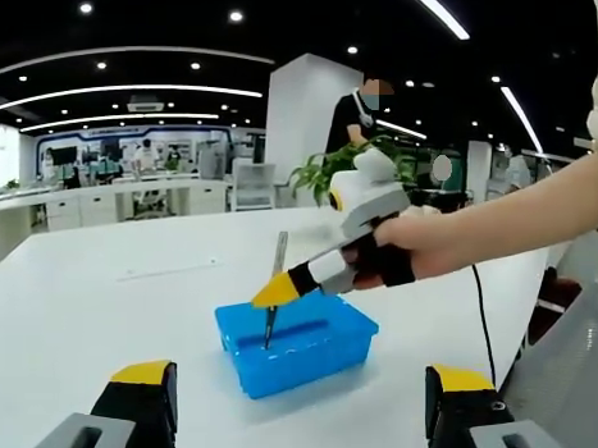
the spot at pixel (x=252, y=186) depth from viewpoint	2.99 metres
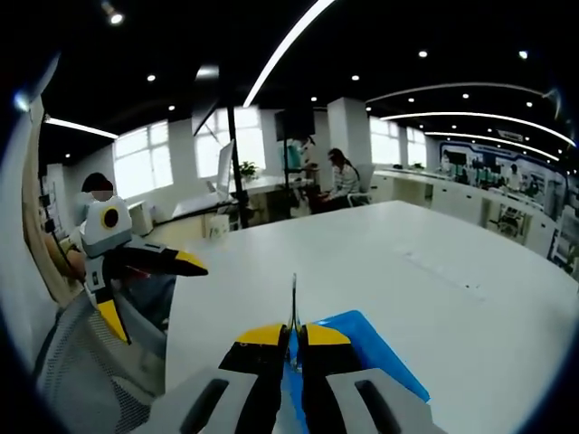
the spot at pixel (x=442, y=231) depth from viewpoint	0.58 metres
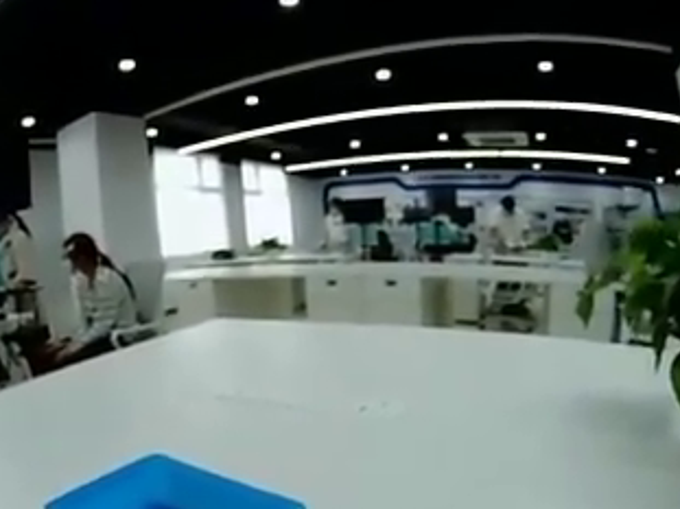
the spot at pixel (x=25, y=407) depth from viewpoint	0.61 metres
